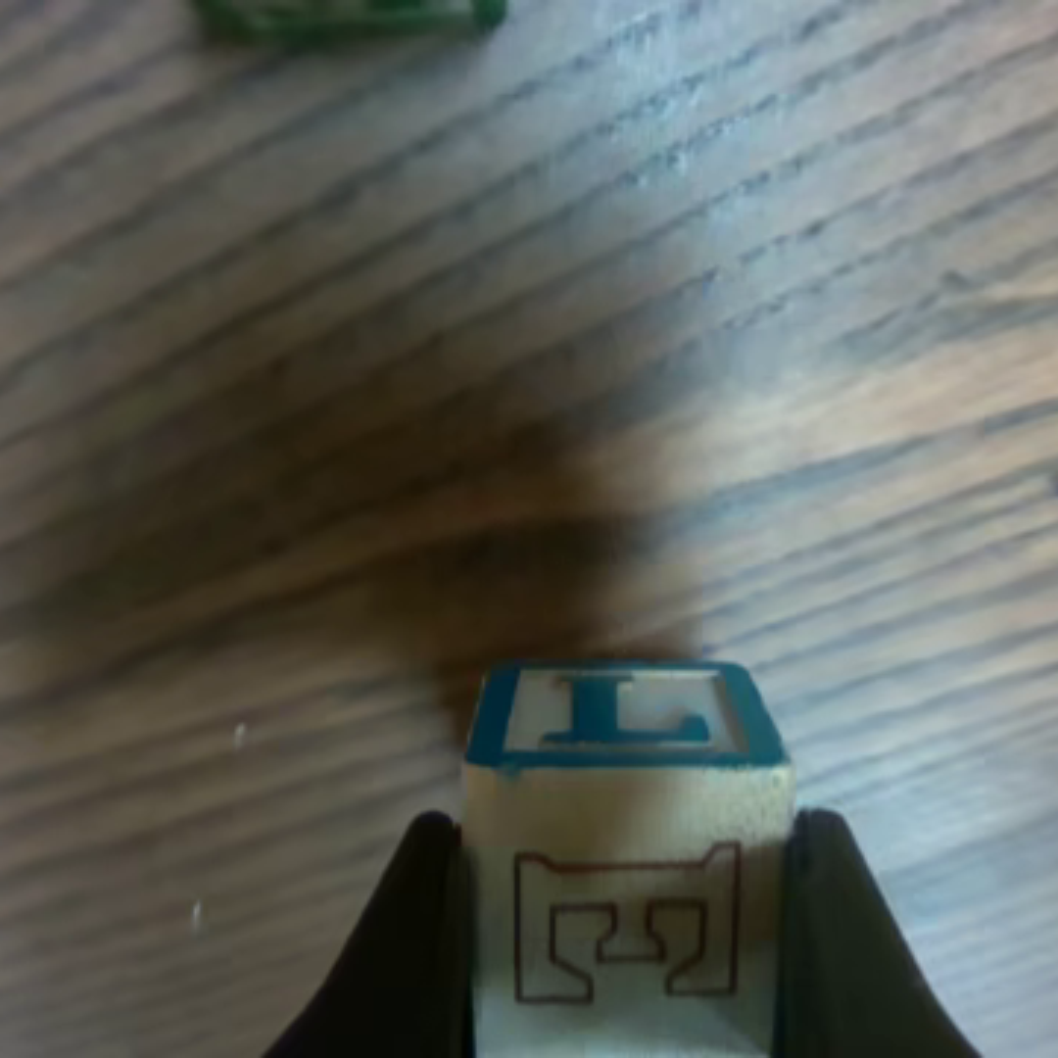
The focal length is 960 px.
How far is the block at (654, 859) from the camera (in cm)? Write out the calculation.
Physical span ≈ 2.7 cm
Opposite edges: (468, 859), (780, 859)
Apparent span = 780 − 468 = 312 px
Depth = focal length × physical span / apparent span = 960 × 2.7 / 312 = 8.3 cm
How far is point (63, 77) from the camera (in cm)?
10.2
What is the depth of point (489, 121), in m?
0.106
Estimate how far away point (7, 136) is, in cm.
10.3
